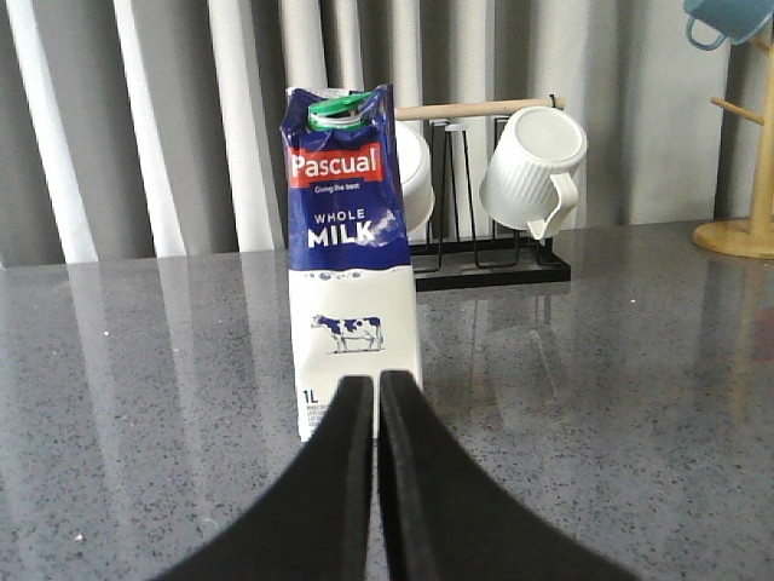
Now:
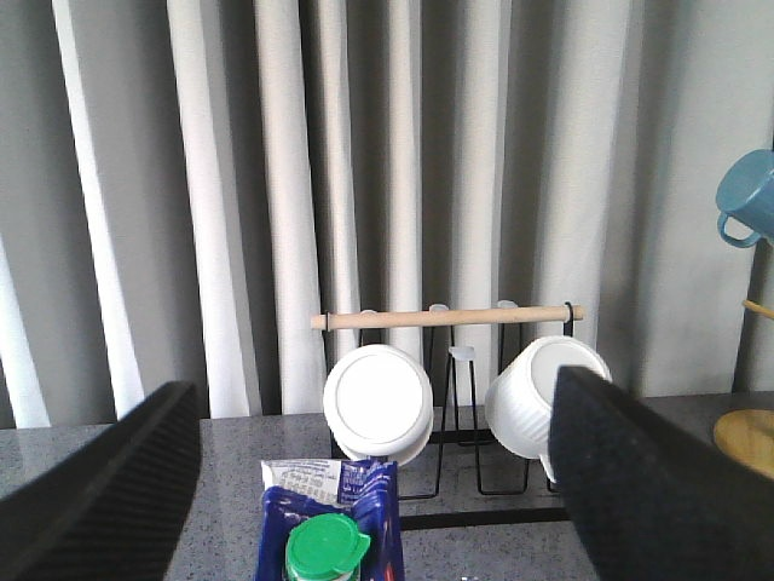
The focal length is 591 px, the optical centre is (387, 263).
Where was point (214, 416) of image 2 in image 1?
[242, 250]
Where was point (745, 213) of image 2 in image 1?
[707, 8]
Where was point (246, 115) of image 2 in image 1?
out of view
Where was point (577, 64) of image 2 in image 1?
out of view
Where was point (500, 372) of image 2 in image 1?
hidden
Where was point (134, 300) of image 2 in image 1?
[168, 136]
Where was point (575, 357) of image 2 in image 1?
[557, 123]
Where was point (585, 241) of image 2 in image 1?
[571, 65]
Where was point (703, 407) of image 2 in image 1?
[685, 227]
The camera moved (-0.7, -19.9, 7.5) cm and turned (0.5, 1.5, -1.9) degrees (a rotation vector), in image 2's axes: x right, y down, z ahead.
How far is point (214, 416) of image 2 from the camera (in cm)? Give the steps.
In image 1: (242, 250)
Lens distortion: small
With the camera's turn undone = (242, 250) rotated by (-0.5, -1.5, 1.9) degrees = (226, 250)
Shift in y = 250 - 416 = -166 px
Pixels from centre = 250 - 263 = -13 px
Depth = (focal length · move down - pixels from centre · move ahead) / shift = (591 · (-19.9) - (-13) · 7.5) / (-166) = (-11760.9 - (-97.5)) / (-166) = -11663.4 / (-166) = 70.3 cm
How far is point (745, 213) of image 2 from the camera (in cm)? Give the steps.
In image 1: (707, 8)
Lens distortion: small
With the camera's turn undone = (707, 8) rotated by (-0.5, -1.5, 1.9) degrees = (694, 28)
Shift in y = 28 - 213 = -185 px
Pixels from centre = 28 - 263 = -235 px
Depth = (focal length · move down - pixels from centre · move ahead) / shift = (591 · (-19.9) - (-235) · 7.5) / (-185) = (-11760.9 - (-1762.5)) / (-185) = -9998.4 / (-185) = 54.0 cm
